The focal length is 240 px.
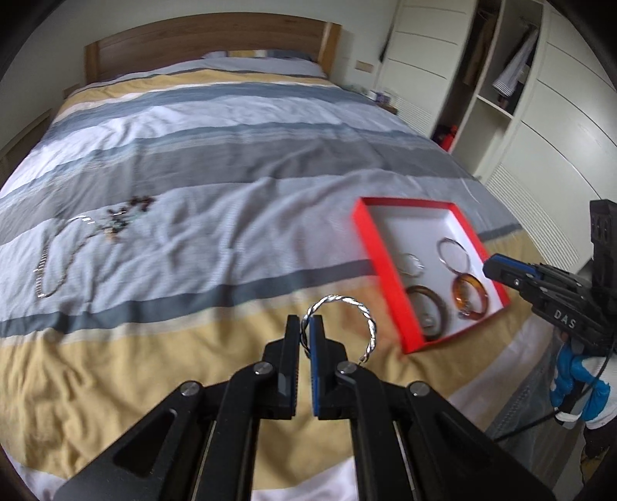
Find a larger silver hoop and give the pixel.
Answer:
(452, 253)

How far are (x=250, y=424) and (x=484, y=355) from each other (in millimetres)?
317

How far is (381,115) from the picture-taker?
77.8 cm

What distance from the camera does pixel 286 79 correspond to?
3.319 feet

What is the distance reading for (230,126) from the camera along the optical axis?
481 millimetres

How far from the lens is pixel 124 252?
22.4cm

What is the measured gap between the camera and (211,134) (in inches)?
17.34

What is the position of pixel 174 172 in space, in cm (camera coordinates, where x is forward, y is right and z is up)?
(33.3, -21.9, 14.5)

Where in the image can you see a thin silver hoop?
(413, 264)

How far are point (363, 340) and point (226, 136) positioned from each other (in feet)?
1.547

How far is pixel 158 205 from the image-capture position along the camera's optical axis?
280mm

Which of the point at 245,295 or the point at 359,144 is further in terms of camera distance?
the point at 359,144

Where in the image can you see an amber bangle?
(469, 298)

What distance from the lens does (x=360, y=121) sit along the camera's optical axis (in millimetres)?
659

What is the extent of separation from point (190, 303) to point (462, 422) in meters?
0.227

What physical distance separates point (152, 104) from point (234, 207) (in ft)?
2.516

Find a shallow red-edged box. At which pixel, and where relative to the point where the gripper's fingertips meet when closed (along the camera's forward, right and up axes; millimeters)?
(380, 266), offset (136, 87, 27)

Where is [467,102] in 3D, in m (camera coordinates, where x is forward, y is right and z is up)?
(1.125, 1.173, 1.138)

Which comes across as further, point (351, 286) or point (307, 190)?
point (307, 190)

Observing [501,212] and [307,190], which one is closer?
[307,190]

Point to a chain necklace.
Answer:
[54, 258]

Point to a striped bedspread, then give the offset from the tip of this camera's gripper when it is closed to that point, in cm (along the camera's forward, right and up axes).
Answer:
(193, 162), offset (22.9, -19.8, 20.6)

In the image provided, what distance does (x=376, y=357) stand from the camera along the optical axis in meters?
0.206
